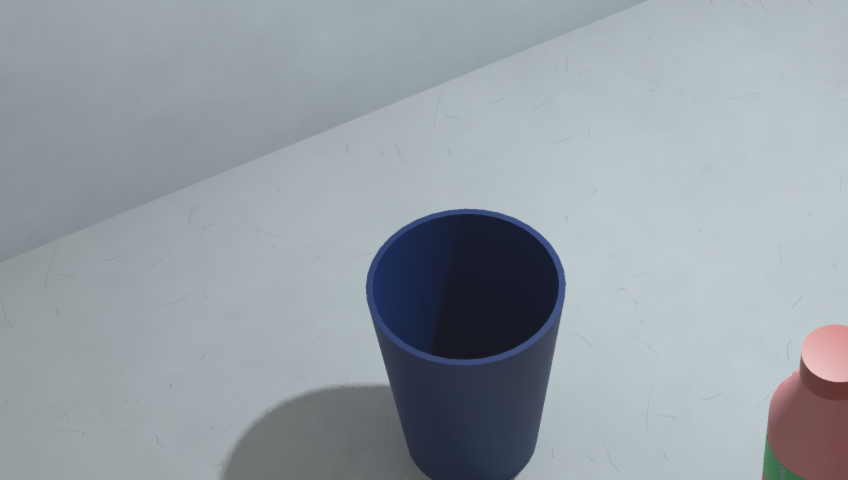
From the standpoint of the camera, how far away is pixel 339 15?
1.359 metres

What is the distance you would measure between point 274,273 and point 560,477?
0.187m

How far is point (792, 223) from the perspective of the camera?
1.365m

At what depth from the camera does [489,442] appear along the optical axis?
1.234 meters

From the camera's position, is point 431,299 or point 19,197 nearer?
point 431,299

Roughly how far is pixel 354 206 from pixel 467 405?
0.683ft

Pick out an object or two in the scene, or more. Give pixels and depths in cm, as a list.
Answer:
- cup (467,313): 127.2 cm

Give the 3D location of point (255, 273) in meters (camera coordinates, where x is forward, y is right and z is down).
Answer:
(1.358, -0.084, 0.017)

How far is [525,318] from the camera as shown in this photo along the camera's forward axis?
125.7 centimetres

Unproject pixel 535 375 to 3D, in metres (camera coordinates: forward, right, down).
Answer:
(1.208, 0.049, 0.060)

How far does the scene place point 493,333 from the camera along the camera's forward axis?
50.31 inches

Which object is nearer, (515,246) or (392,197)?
(515,246)

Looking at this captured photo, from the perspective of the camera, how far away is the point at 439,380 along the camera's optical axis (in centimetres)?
118.8

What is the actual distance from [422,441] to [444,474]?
2.5 centimetres

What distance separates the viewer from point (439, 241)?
1.237 metres

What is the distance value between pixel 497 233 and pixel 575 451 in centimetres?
12.0

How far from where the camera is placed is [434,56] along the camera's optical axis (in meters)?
1.416
